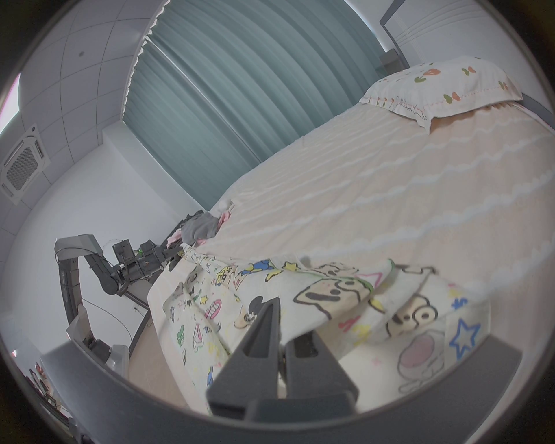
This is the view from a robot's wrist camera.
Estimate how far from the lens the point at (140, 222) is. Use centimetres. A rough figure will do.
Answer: 191
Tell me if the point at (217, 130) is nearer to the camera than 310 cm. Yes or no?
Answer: Yes.
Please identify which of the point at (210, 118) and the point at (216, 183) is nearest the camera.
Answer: point at (210, 118)
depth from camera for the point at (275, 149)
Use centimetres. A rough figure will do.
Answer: 153
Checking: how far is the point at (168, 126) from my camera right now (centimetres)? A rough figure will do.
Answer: 161
